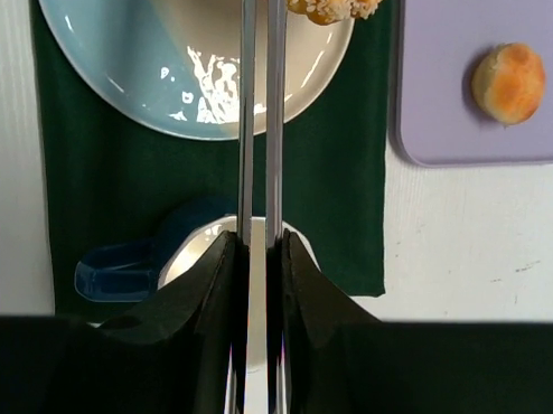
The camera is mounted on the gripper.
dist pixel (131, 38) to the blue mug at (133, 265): 14.6 cm.
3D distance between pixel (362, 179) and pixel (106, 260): 20.1 cm.
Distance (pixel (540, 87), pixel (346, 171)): 18.8 cm.
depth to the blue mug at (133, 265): 22.6 cm.
